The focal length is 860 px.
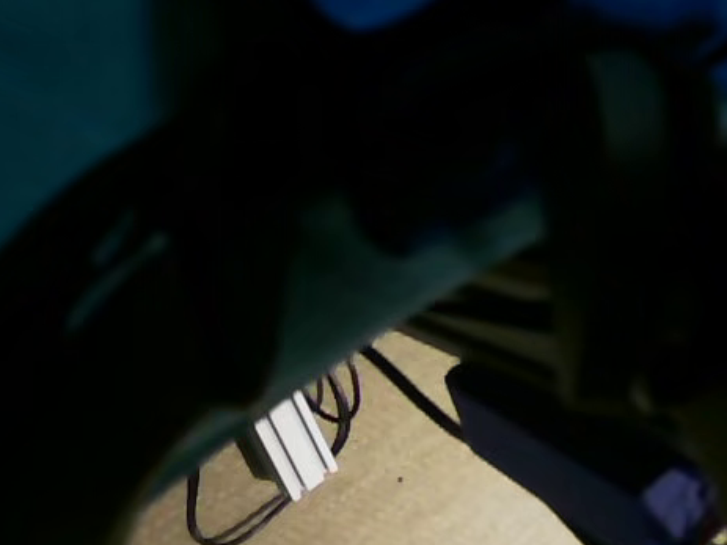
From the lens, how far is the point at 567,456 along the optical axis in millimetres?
331

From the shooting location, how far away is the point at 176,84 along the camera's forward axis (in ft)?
0.378

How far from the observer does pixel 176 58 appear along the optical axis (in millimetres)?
115

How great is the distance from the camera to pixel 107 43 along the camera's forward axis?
4.37 inches

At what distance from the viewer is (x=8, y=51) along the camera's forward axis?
106mm
